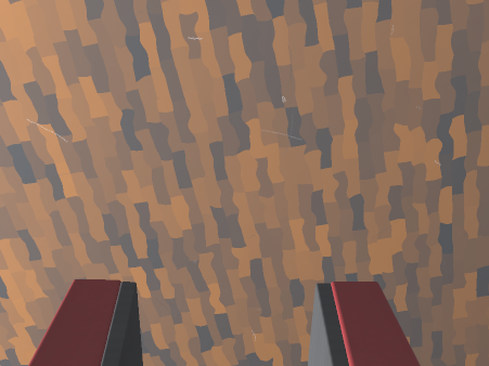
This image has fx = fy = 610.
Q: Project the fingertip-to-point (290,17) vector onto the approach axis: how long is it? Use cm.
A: 31.6
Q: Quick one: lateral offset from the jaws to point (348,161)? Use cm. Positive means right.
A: 8.6
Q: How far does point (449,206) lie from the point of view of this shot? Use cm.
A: 46.0
